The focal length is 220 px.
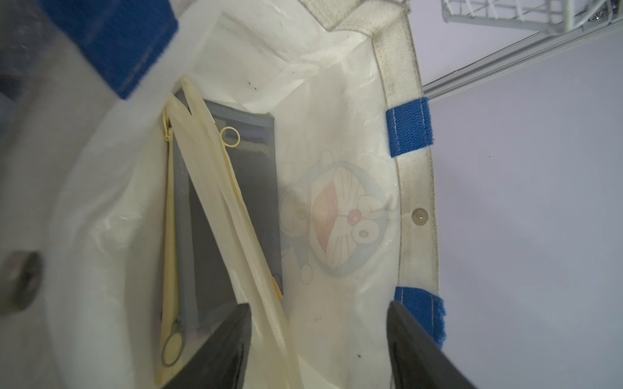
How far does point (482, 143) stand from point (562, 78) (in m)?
0.15

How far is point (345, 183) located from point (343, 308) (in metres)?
0.11

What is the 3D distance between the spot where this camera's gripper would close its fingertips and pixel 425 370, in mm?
45

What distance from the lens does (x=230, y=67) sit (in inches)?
7.35

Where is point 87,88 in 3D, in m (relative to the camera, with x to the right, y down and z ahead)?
(-0.070, -0.030, 0.067)

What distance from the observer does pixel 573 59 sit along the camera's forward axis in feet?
1.27

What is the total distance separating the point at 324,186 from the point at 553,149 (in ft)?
1.57

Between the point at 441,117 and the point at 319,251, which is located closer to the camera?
the point at 319,251

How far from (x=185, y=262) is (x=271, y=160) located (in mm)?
152

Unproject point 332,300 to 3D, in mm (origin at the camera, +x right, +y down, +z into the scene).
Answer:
(18, 101, 217)

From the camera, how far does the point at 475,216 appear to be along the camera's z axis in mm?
515

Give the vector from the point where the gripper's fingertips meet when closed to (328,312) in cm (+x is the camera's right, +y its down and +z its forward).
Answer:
(1.4, 6.1, 12.1)

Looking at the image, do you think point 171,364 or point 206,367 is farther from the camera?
point 171,364

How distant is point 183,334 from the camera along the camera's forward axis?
192 mm

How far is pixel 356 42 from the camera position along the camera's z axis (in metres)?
0.18

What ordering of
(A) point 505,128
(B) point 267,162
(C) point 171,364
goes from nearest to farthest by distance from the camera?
1. (C) point 171,364
2. (B) point 267,162
3. (A) point 505,128

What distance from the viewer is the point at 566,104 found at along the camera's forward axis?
40.0cm

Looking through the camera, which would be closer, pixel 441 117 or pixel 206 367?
pixel 206 367

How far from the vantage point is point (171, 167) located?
0.22m

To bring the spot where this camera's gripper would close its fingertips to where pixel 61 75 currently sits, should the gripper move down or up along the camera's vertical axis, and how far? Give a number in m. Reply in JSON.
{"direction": "up", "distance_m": 0.080}

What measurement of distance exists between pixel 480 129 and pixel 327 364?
545mm

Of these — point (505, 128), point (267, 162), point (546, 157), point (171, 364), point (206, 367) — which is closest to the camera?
point (206, 367)

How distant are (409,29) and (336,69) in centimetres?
6.6

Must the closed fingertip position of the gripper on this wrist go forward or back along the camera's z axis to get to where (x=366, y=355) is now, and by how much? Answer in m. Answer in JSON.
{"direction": "forward", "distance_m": 0.077}

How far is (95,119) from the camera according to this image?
75 millimetres

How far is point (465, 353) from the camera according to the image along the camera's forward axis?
1.846ft

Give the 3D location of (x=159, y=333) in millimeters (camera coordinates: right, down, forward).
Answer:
(-133, 114, 188)
